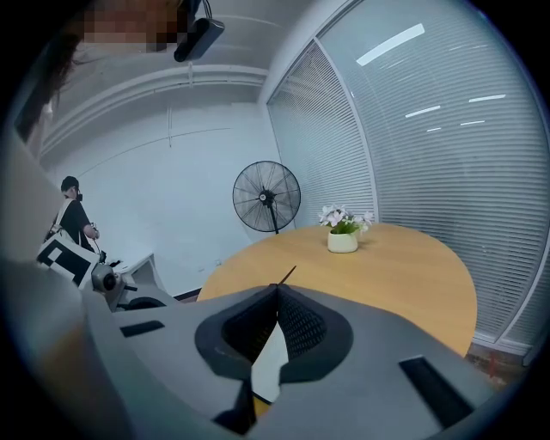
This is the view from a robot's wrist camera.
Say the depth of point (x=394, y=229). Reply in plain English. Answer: The camera is 0.55 m from point (x=394, y=229).
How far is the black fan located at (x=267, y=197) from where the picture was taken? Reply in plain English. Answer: Around 1.42 m.
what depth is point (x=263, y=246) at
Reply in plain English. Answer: 0.77 m from the camera.
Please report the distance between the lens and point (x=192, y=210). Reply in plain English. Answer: 1.47 m, roughly.
